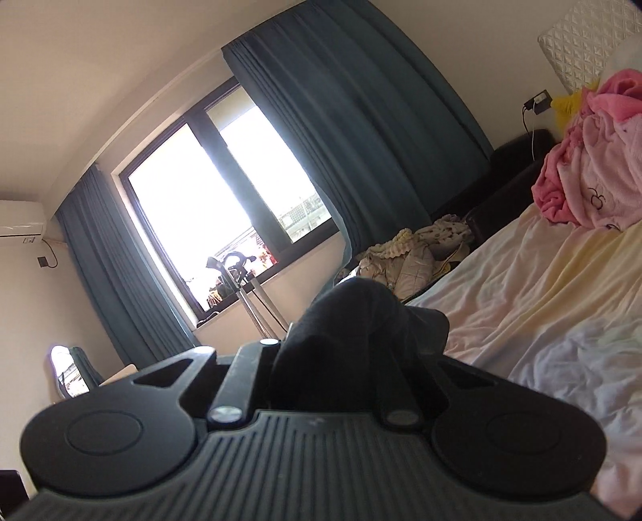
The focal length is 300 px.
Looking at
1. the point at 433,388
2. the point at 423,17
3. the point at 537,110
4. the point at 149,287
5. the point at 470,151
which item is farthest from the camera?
the point at 149,287

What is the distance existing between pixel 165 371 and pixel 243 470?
42mm

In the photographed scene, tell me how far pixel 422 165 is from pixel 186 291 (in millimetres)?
1862

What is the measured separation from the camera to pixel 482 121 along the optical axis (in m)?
1.577

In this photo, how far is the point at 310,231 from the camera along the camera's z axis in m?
1.942

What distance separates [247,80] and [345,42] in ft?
2.336

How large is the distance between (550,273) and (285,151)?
71.66 inches

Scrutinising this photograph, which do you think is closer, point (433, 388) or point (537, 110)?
point (433, 388)

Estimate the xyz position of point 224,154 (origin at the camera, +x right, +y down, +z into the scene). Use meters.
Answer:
(-0.640, -0.746, 1.977)

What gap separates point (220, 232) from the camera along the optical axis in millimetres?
2076

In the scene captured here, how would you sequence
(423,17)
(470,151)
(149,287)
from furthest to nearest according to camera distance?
1. (149,287)
2. (470,151)
3. (423,17)

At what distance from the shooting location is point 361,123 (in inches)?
66.10

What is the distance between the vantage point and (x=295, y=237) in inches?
78.87

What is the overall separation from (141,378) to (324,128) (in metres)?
1.840

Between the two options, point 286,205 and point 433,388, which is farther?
point 286,205

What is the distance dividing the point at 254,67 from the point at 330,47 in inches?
20.64

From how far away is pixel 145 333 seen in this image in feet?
6.206

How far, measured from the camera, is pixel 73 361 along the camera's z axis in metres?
1.431

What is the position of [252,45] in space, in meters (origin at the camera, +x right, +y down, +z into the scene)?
(-0.430, -1.496, 1.674)

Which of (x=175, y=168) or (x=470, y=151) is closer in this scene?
(x=470, y=151)

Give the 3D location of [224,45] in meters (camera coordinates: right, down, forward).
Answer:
(-0.642, -1.527, 1.678)

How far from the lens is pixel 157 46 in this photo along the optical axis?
144.7 centimetres

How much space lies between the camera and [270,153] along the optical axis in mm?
1959
